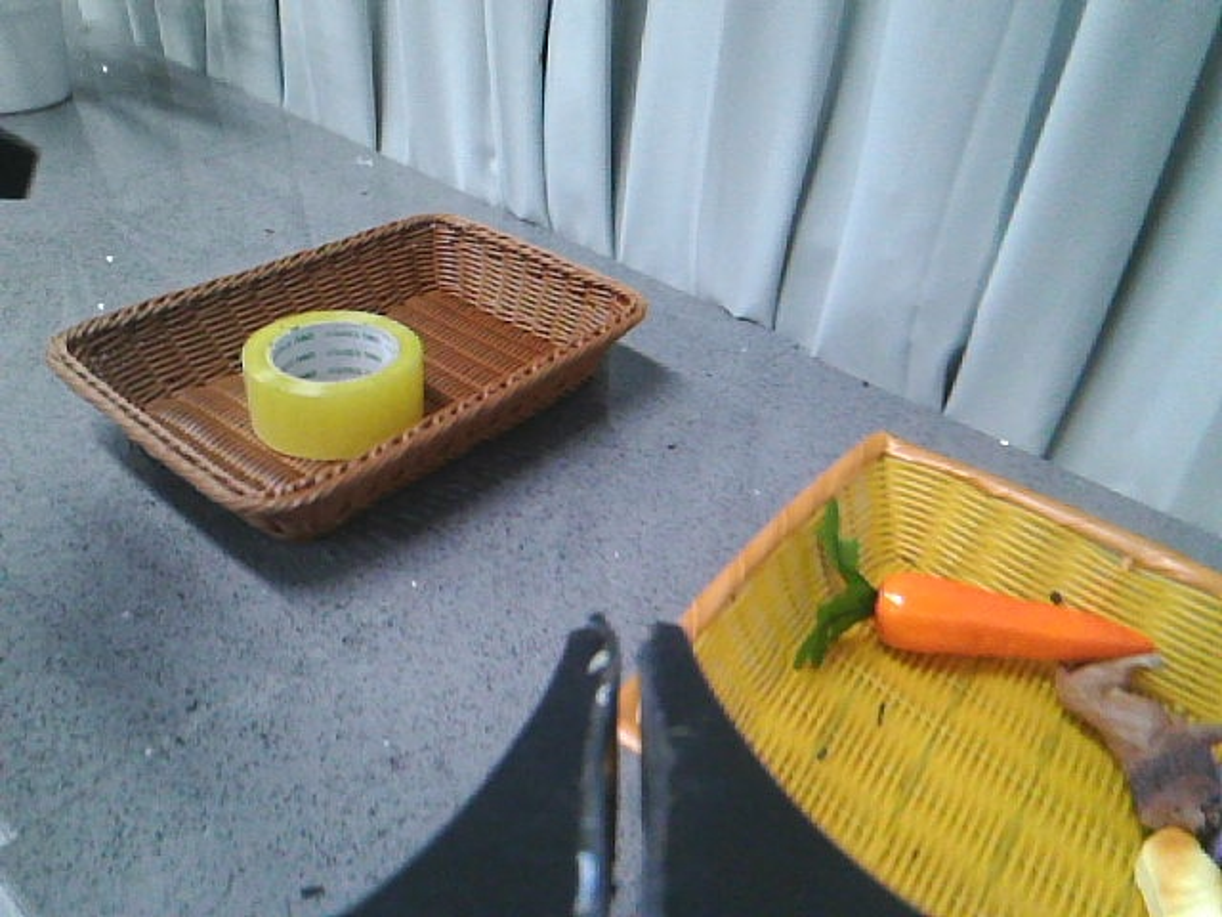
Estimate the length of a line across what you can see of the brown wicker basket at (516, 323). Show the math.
Real size ≈ 34.1 cm
Edges: (142, 446), (633, 290)
Apparent size = √((633 - 142)² + (446 - 290)²) = 515 px
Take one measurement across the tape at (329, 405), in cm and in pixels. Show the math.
Real size ≈ 10.5 cm
Edges: (245, 385), (422, 385)
Apparent size = 422 - 245 = 177 px
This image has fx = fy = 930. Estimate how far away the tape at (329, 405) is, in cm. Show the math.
Depth = focal length × real size / apparent size = 930 × 10.5 / 177 = 55.2 cm
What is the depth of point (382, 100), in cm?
106.2
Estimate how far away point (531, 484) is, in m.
0.607
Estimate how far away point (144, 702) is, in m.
0.449
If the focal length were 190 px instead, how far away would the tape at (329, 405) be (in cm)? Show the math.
Depth = focal length × real size / apparent size = 190 × 10.5 / 177 = 11.3 cm
